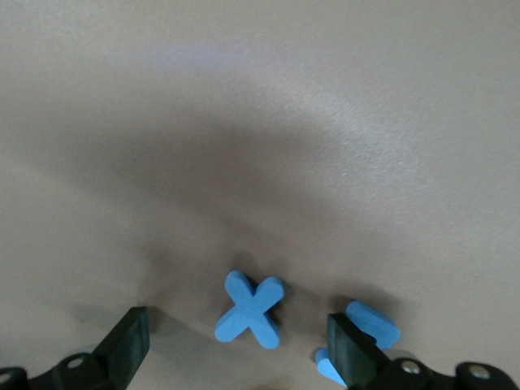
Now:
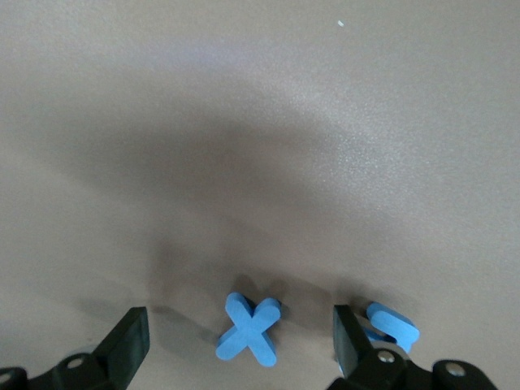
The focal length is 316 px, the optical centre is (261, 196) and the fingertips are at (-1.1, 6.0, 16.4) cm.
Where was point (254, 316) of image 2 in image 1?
[256, 295]
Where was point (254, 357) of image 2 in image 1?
[256, 338]
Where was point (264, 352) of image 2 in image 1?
[266, 333]
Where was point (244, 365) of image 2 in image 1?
[245, 347]
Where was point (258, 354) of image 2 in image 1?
[260, 336]
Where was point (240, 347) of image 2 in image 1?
[240, 328]
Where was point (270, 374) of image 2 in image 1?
[272, 358]
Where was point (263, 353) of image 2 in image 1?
[265, 334]
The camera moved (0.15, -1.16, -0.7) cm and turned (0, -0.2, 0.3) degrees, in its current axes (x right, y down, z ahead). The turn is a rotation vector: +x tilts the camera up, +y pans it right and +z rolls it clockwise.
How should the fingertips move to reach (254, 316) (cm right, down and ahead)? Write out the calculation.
In image 1: (256, 295)
Lens distortion: small
Corrected for the turn = (256, 295) rotated by (0, 0.2, -0.3) degrees = (258, 295)
Shift in y = 295 − 316 = -21 px
Pixels from centre = 295 − 196 = 99 px
Depth = (focal length × move down − pixels from centre × move ahead) ÷ shift = (316 × (-1.16) − 99 × (-0.7)) ÷ (-21) = (-366.56 − (-69.3)) ÷ (-21) = -297.26 ÷ (-21) = 14.2 cm
Right of the camera = (x − centre x) × depth ÷ focal length = (254 − 261) × 14.2 ÷ 316 = -0.3 cm
Down from the camera = (y − centre y) × depth ÷ focal length = (316 − 196) × 14.2 ÷ 316 = 5.4 cm
From the fingertips = (right, down, depth) − fingertips = (-0.3, 5.4, 14.2) − (-1.1, 6.0, 16.4) = (0.8, -0.6, -2.2) cm
Is that point where the fingertips would close? yes
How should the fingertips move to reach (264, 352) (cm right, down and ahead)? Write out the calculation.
In image 1: (266, 333)
Lens distortion: small
Corrected for the turn = (266, 333) rotated by (0, 0.2, -0.3) degrees = (268, 333)
Shift in y = 333 − 352 = -19 px
Pixels from centre = 333 − 196 = 137 px
Depth = (focal length × move down − pixels from centre × move ahead) ÷ shift = (316 × (-1.16) − 137 × (-0.7)) ÷ (-19) = (-366.56 − (-95.9)) ÷ (-19) = -270.66 ÷ (-19) = 14.2 cm
Right of the camera = (x − centre x) × depth ÷ focal length = (264 − 261) × 14.2 ÷ 316 = 0.1 cm
Down from the camera = (y − centre y) × depth ÷ focal length = (352 − 196) × 14.2 ÷ 316 = 7.0 cm
From the fingertips = (right, down, depth) − fingertips = (0.1, 7.0, 14.2) − (-1.1, 6.0, 16.4) = (1.2, 1.0, -2.2) cm
Is that point where the fingertips would close? yes
